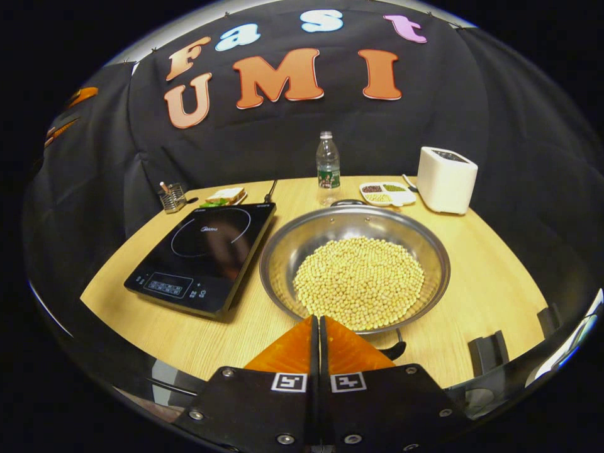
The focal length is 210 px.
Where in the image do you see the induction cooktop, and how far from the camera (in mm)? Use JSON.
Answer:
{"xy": [207, 253], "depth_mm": 313}

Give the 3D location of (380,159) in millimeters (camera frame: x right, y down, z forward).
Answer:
(321, -317, 746)

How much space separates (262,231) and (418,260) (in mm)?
273

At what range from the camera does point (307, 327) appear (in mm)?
119

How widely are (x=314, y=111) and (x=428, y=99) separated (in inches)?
19.17

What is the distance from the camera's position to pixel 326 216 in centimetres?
34.6

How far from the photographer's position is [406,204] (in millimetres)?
488

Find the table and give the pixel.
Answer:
[482,302]

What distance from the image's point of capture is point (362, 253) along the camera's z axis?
0.313 m

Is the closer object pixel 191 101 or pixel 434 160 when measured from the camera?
pixel 434 160

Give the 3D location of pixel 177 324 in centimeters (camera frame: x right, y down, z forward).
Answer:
(-19.3, 16.5, 22.9)

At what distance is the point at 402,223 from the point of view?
0.308 metres

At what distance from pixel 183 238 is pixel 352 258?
1.093 feet

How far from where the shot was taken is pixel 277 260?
28.2cm

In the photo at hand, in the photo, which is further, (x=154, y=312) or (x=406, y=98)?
(x=406, y=98)

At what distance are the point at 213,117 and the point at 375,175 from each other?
29.49 inches

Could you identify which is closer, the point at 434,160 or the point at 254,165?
the point at 434,160

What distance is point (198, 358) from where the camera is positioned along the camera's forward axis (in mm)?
180

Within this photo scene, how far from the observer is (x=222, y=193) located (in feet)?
1.993
